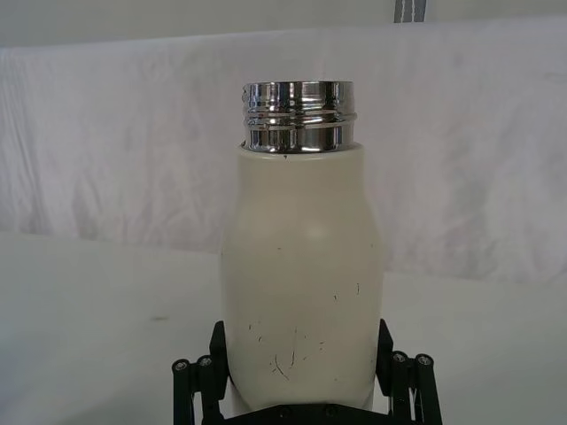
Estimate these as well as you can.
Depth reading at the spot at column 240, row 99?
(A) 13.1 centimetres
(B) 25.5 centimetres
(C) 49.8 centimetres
C
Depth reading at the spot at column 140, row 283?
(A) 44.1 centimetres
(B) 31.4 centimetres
A
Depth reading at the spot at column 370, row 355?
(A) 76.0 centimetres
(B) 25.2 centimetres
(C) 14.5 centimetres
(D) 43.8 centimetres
C
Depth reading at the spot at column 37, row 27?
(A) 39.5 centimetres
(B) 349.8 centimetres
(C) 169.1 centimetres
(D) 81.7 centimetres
D
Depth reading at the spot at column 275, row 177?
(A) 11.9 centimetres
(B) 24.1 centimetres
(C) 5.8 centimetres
A
